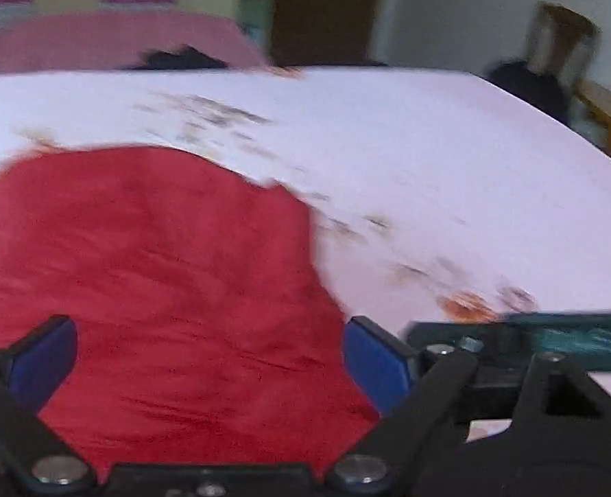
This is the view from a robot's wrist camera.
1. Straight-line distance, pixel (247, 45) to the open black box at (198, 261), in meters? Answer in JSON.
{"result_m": null}
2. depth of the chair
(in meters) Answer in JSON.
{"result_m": 2.09}
